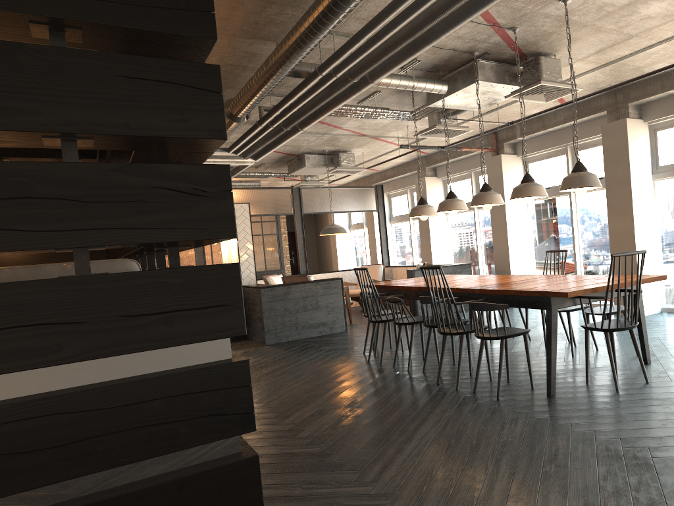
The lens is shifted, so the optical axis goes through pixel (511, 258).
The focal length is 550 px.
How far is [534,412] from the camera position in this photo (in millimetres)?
3767

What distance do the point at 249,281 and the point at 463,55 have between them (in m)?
5.32

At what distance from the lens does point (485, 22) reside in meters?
4.79

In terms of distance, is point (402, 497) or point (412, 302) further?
point (412, 302)

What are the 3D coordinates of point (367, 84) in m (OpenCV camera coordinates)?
(-1.31, -1.58, 4.98)

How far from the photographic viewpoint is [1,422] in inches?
68.2

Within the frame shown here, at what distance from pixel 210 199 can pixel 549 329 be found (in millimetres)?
2598

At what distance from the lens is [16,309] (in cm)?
176

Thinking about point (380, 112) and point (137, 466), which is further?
point (380, 112)

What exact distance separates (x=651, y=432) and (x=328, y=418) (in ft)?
7.59

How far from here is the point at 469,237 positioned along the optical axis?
1148cm

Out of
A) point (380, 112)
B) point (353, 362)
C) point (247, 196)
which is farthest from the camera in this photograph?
point (247, 196)

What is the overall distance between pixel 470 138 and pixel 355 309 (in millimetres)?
4935

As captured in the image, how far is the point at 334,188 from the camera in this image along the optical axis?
12.6 meters

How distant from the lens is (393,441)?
343cm

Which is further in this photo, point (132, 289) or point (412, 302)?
point (412, 302)

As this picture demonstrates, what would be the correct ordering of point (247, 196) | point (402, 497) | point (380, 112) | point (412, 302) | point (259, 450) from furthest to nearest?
point (247, 196)
point (412, 302)
point (380, 112)
point (259, 450)
point (402, 497)

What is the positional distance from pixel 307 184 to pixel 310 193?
22.7 inches

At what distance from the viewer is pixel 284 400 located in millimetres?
4642

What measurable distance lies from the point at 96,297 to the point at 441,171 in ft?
33.2

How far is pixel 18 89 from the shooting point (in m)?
1.77

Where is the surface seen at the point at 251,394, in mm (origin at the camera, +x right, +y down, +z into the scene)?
(-1029, 543, 2180)

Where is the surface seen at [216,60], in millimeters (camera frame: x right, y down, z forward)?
(-2769, -1858, 5138)
